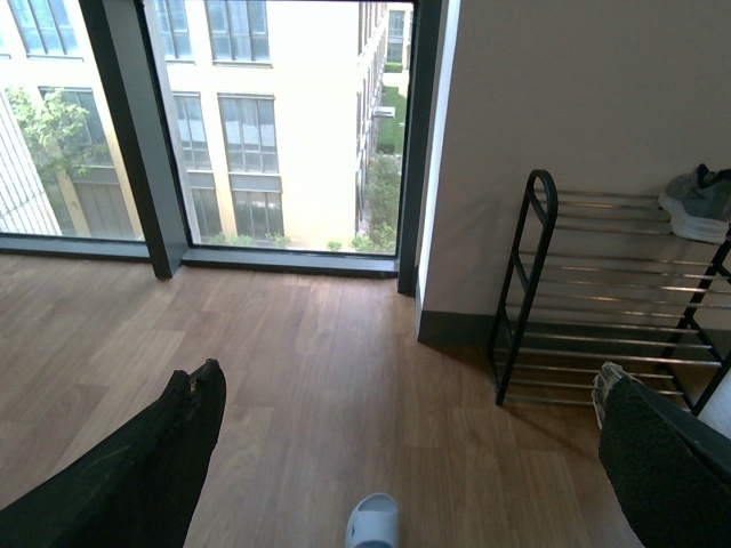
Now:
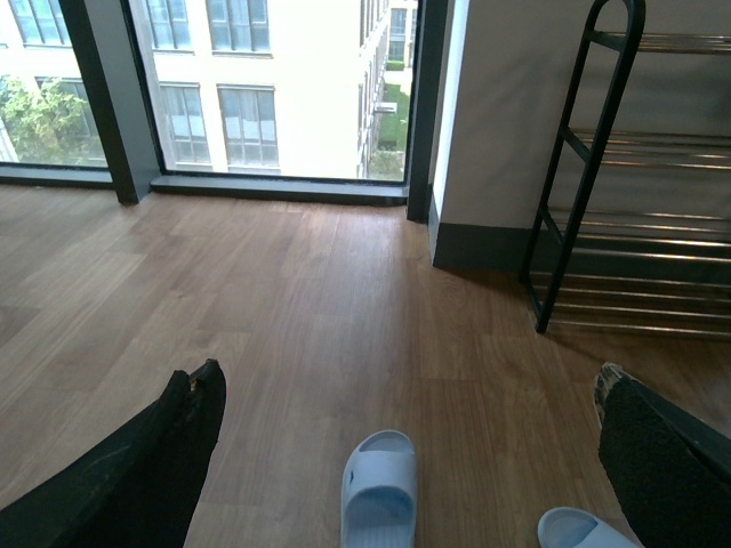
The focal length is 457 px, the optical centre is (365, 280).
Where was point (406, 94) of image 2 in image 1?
[403, 97]
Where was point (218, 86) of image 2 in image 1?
[219, 95]
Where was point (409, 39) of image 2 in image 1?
[407, 41]
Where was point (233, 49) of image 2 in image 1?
[233, 59]
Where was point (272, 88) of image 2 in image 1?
[272, 97]
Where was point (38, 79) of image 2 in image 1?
[41, 89]
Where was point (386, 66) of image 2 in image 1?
[384, 69]
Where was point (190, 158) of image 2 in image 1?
[191, 165]
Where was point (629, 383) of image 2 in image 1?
on the gripper
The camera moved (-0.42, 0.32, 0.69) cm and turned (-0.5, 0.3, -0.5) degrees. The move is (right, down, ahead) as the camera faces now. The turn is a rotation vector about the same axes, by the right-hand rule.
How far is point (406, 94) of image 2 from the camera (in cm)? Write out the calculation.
Match in image 1: (403, 97)
Lens distortion: small
Without the rotation = (403, 97) rotated by (0.5, -0.3, 0.5) degrees = (402, 93)
Disparity in x = 402 − 406 = -4 px, too small to triangulate
Depth by eye ≈ 134.8 cm
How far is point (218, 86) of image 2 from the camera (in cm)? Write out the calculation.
Match in image 1: (219, 95)
Lens distortion: small
Without the rotation = (219, 95) rotated by (0.5, -0.3, 0.5) degrees = (217, 89)
Disparity in y = 89 − 86 = 3 px, too small to triangulate
Depth by eye ≈ 141.1 cm
